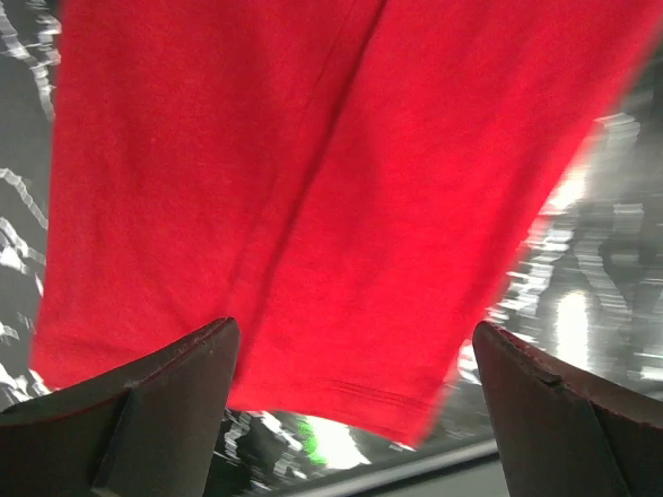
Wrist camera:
Prompt: Where does the red cloth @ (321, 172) sit, left or right, with respect to the gripper?
[A] left
[B] right
Response: [A] left

Prompt: Is the red cloth still farther away than 6.9 centimetres along the line the tool tip is pointing?
[A] No
[B] Yes
Response: [B] Yes

